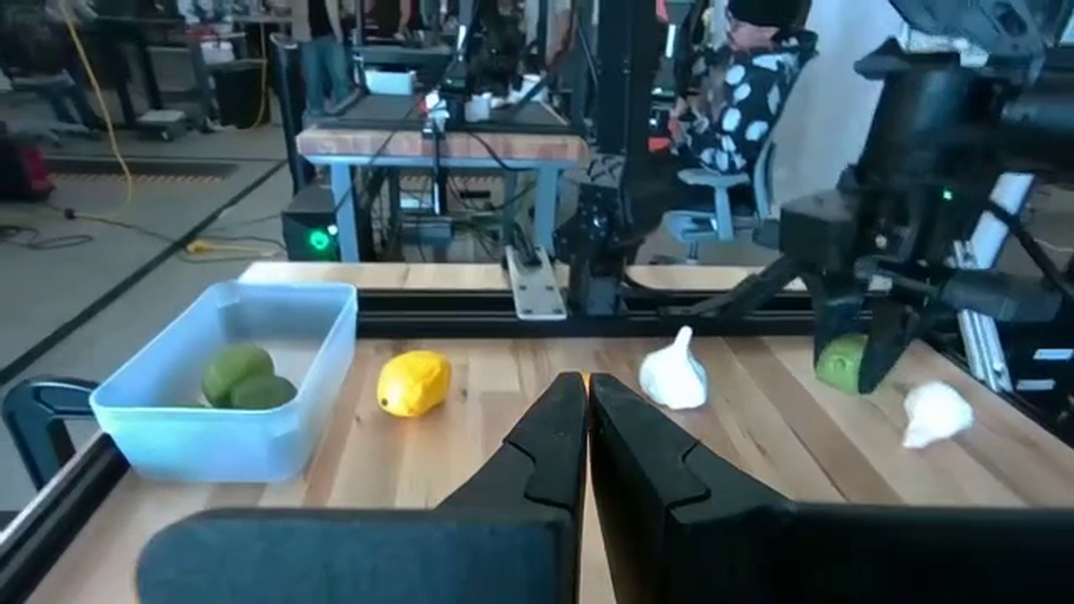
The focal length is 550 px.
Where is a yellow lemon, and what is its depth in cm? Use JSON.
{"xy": [415, 374], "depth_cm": 41.9}
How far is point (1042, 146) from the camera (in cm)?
28.9
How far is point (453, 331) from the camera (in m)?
0.540
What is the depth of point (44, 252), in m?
2.679
